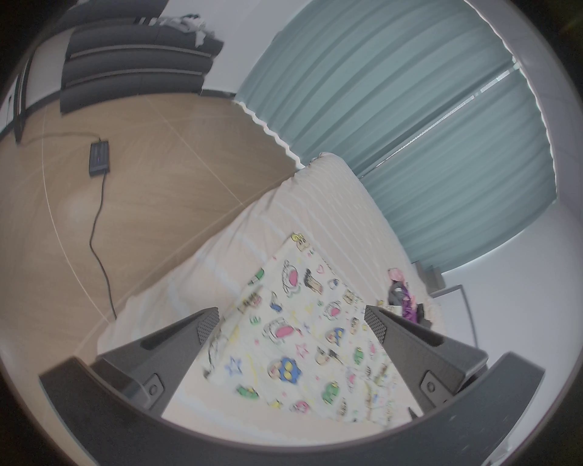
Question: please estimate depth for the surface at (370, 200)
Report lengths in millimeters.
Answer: 1122mm

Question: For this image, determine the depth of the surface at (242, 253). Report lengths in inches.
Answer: 10.4in

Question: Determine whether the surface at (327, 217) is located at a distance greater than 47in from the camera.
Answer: no

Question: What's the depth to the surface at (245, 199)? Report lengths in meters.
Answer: 0.905m

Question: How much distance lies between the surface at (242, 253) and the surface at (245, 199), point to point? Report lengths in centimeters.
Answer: 70.8cm

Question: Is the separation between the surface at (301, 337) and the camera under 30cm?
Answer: yes

